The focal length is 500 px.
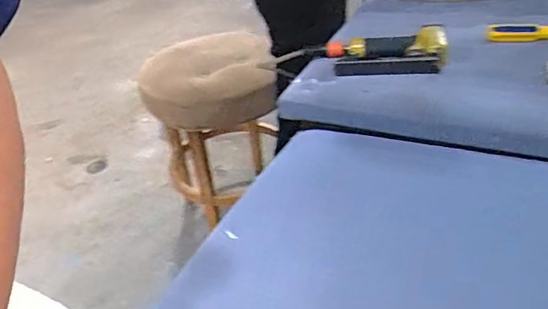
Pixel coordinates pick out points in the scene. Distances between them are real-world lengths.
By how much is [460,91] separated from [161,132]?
172.1 cm

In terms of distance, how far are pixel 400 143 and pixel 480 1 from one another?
509mm

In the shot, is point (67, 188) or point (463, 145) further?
point (67, 188)

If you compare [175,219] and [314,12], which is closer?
[314,12]

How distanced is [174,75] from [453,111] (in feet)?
2.823

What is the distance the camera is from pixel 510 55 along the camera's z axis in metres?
0.834

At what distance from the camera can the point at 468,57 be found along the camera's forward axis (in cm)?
84.7

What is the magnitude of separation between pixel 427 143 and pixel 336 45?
0.275m

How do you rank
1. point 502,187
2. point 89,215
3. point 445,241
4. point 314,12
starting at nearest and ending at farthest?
point 445,241 < point 502,187 < point 314,12 < point 89,215

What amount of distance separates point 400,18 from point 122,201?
4.372 ft

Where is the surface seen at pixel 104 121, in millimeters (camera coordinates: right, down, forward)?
(-876, -168, 2567)

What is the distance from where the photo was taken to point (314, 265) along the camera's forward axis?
0.581 m

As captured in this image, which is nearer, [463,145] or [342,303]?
[342,303]

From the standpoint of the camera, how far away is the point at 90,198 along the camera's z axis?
2022mm

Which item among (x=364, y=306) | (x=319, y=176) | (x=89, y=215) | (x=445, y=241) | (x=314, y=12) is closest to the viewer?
(x=364, y=306)

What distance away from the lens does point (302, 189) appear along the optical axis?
2.279 ft

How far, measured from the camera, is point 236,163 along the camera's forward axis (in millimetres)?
1962

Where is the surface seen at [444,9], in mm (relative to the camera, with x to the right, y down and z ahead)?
(375, -318, 1090)

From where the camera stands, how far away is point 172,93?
1.356 metres

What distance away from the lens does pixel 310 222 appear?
63.6 centimetres

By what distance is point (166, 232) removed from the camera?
1781 millimetres

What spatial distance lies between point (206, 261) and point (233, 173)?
4.513ft

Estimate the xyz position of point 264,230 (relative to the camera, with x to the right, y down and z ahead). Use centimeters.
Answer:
(-1.2, 9.8, 63.5)
